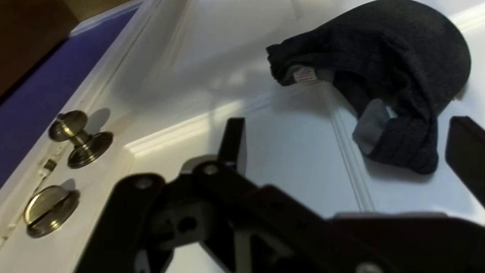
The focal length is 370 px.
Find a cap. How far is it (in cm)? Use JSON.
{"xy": [401, 51], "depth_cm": 32.1}
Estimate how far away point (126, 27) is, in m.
1.03
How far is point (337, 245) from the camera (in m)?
0.08
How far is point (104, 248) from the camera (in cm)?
8.4
